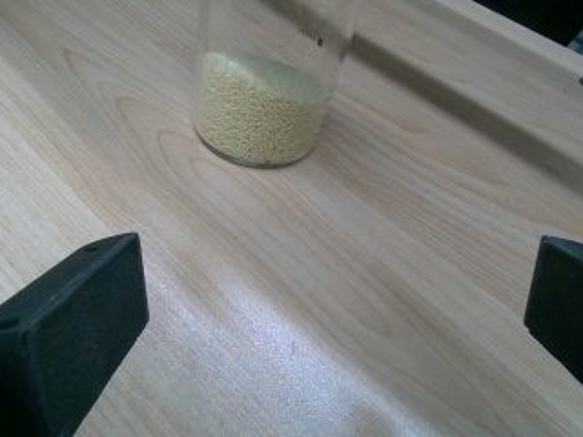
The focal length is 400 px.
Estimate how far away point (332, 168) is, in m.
0.18
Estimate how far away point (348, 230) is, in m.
0.16
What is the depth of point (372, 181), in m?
0.18
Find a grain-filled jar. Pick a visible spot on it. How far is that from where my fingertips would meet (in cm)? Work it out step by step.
Where the fingertips would meet: pixel (331, 248), depth ≈ 11.2 cm
Grain-filled jar: pixel (272, 40), depth ≈ 13.3 cm
Ahead = object depth - fingertip depth = 13.3 - 11.2 = 2.1 cm
Right of the fingertips ≈ -1.8 cm
Down from the fingertips ≈ -6.8 cm
Straight-line distance = √(ahead² + right² + down²) = √(2.1² + (-1.8)² + (-6.8)²) = 7.3 cm
